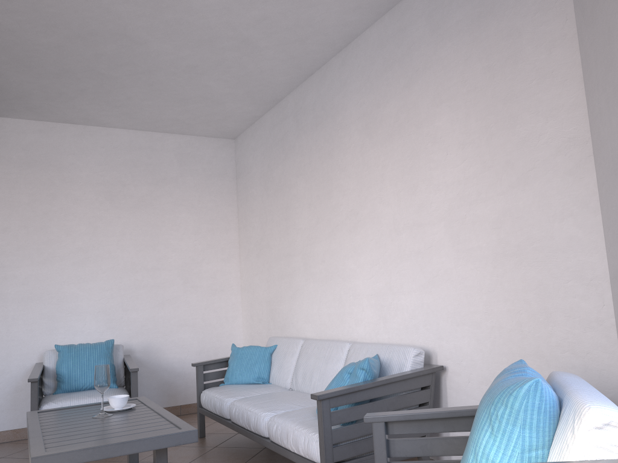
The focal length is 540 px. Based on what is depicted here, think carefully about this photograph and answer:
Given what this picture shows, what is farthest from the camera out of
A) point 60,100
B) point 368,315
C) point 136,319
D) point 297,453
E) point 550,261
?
point 136,319

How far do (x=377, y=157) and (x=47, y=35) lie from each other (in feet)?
7.66

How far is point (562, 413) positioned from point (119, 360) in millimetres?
4225

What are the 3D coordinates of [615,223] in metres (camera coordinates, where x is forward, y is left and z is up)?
(2.01, -1.15, 0.03)

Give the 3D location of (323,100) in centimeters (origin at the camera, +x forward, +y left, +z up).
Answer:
(425, -12, 104)

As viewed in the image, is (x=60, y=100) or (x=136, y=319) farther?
(x=136, y=319)

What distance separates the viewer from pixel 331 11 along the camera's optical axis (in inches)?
136

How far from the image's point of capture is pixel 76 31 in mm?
3520

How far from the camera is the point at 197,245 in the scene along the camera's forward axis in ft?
18.5

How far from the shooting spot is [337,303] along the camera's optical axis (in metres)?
4.04

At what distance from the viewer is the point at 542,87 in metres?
2.47

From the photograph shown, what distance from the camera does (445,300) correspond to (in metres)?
3.02

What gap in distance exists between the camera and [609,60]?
6.19 feet

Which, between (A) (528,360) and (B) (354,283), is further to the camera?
(B) (354,283)

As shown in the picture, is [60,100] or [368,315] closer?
[368,315]

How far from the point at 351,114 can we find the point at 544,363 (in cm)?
219

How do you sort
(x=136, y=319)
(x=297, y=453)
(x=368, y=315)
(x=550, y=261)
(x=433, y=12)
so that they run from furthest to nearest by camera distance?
(x=136, y=319)
(x=368, y=315)
(x=433, y=12)
(x=297, y=453)
(x=550, y=261)

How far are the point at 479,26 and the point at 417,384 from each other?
1.93m

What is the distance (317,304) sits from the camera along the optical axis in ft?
14.1

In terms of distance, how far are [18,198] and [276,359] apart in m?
2.81

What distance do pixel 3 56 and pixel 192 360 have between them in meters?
3.20

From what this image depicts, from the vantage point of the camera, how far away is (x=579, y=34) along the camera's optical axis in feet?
7.47

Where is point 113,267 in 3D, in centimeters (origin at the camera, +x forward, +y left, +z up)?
(521, 191, -36)
